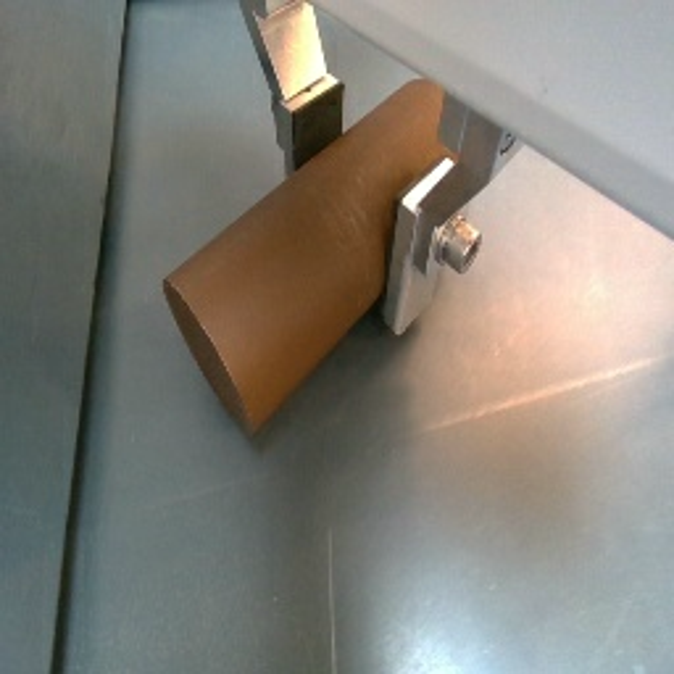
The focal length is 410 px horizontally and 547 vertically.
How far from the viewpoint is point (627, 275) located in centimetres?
15.9

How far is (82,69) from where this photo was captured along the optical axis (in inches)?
7.32

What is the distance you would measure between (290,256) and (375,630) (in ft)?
0.260

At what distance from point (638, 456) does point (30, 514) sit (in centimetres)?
17.4

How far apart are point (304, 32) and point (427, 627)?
0.141 meters

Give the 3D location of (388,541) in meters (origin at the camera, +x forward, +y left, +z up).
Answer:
(0.116, -0.017, -0.043)

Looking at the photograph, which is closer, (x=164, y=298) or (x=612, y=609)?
(x=612, y=609)

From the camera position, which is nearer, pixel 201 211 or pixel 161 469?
pixel 161 469

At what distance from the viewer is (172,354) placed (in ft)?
0.468

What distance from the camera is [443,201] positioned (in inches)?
4.60

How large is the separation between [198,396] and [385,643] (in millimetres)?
79

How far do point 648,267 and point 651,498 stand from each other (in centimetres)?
7.6

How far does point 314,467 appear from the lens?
125 millimetres

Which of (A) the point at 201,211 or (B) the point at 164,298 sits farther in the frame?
(A) the point at 201,211

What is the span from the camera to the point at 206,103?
0.208m

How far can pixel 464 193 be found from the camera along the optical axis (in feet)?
0.381

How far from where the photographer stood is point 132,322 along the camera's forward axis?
0.148 meters

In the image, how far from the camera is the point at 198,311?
110 millimetres

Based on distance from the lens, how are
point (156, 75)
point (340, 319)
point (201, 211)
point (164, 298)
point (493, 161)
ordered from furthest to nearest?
point (156, 75), point (201, 211), point (164, 298), point (340, 319), point (493, 161)

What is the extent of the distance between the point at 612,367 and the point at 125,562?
16.2 centimetres

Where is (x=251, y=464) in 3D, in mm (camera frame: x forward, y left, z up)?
(126, 24, -29)

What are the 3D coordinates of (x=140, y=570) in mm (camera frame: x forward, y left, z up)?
(112, 52, -47)

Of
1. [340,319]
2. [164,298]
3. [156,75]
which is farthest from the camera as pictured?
[156,75]
